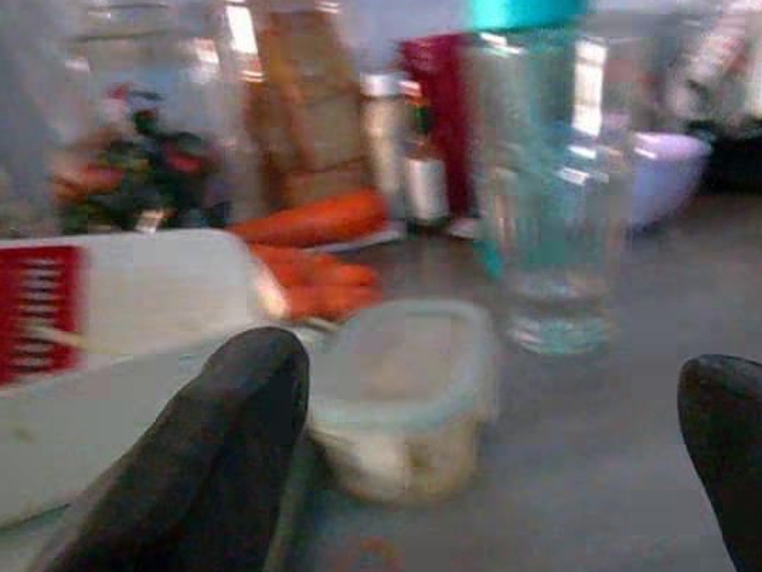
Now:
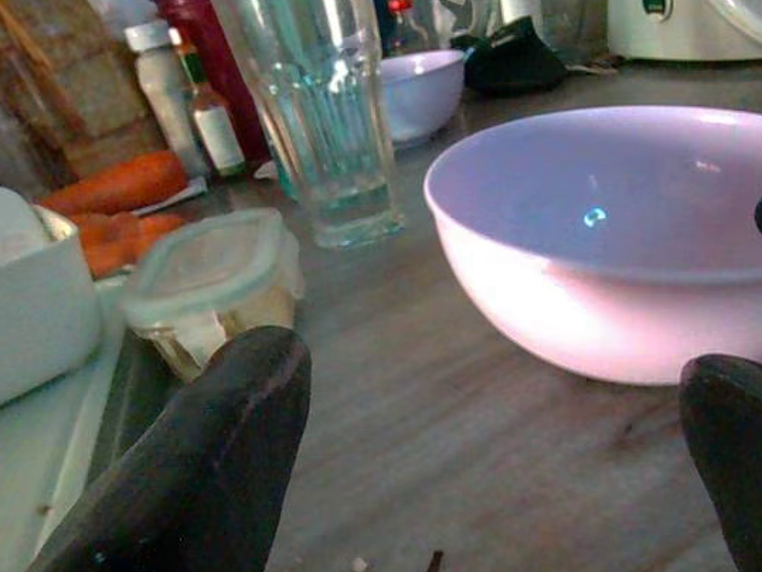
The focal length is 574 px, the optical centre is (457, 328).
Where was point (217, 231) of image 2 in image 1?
[417, 320]
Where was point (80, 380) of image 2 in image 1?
hidden
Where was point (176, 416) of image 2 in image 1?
on the gripper
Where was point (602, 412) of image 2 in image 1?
out of view
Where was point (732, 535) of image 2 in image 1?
on the gripper
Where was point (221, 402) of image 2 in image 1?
on the gripper
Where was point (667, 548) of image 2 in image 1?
out of view
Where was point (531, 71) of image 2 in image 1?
out of view
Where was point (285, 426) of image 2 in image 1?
on the gripper
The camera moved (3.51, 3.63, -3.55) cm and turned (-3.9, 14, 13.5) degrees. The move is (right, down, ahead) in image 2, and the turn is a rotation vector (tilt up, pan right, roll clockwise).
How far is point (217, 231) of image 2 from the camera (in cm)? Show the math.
Match in image 1: (417, 320)
Lens distortion: small
With the camera's turn undone = (417, 320) rotated by (3.9, -14, -13.5) degrees = (266, 307)
Disparity in y = 307 - 231 = 76 px
Pixels from centre = 307 - 328 = -21 px
Depth = (focal length × move down - pixels from centre × move ahead) / disparity = (574 × 3.63 - (-21) × (-3.55)) / 76 = (2083.62 - 74.55) / 76 = 2009.07 / 76 = 26.4 cm
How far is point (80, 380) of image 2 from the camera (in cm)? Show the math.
Match in image 1: hidden, so can't triangulate
Estimated depth ≈ 21.3 cm
